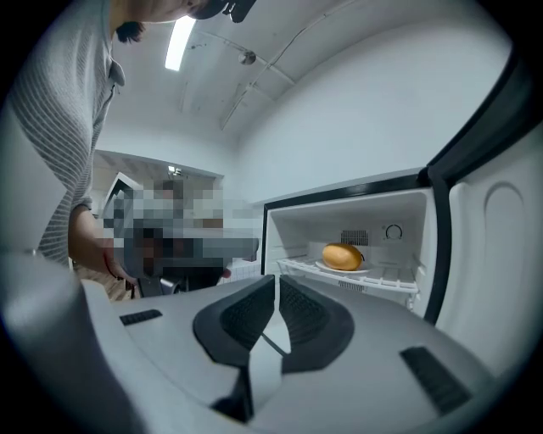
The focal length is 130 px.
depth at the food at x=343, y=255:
25 cm.
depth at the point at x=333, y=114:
91 cm.
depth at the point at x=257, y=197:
171 cm.
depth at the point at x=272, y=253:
39 cm.
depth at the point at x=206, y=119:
218 cm.
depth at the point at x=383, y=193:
16 cm.
